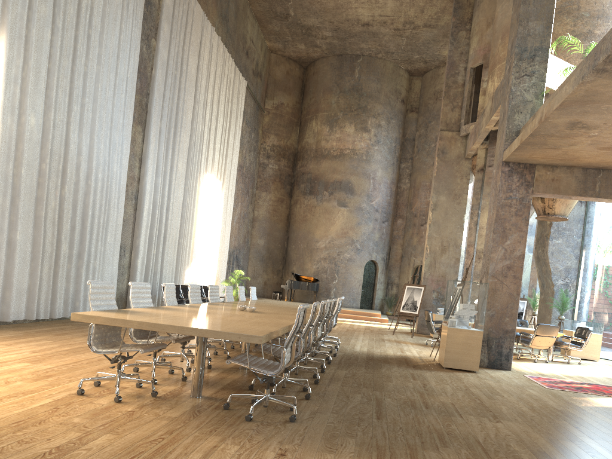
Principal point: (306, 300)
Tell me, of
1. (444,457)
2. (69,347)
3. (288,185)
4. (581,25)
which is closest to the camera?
(444,457)

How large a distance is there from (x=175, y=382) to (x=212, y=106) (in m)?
13.3

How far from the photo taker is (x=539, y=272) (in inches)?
663

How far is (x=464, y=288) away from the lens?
51740mm

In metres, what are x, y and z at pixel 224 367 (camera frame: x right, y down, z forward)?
(-1.07, 0.87, 6.88)

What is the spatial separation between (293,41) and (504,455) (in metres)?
22.4

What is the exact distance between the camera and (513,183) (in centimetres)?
972

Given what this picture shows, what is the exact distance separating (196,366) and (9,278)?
16.4 ft

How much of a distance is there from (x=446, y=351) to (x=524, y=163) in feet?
12.5

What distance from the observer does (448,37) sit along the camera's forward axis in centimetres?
2089

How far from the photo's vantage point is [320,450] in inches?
151

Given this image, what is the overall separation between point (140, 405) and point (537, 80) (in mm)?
9090

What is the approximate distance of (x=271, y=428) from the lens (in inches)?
168

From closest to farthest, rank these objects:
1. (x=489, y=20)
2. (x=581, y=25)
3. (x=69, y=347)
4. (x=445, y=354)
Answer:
(x=69, y=347) → (x=445, y=354) → (x=581, y=25) → (x=489, y=20)

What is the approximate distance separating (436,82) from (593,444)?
2212cm

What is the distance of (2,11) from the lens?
7.66 m

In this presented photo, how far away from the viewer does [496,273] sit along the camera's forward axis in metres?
9.79

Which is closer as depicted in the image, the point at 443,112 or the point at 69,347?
the point at 69,347

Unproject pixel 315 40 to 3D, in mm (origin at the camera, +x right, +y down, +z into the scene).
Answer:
(395, -11082, 22371)

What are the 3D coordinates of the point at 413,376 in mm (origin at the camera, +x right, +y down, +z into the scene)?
(1607, 1134, 7867)

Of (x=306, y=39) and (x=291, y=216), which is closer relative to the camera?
(x=306, y=39)

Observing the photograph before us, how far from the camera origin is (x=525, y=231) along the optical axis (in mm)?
9714

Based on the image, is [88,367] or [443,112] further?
[443,112]
